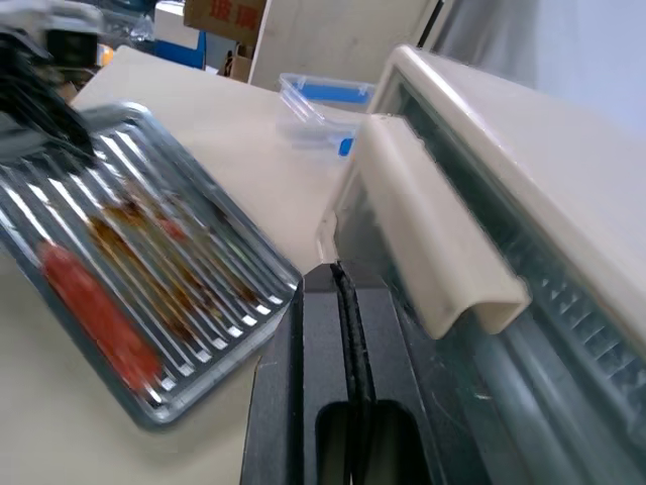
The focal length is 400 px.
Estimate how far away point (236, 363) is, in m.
0.26
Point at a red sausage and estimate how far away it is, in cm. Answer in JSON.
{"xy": [131, 356], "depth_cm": 23.7}
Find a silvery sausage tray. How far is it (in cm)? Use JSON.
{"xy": [200, 287], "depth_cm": 29.7}
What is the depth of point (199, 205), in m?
0.35
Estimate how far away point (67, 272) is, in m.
0.26
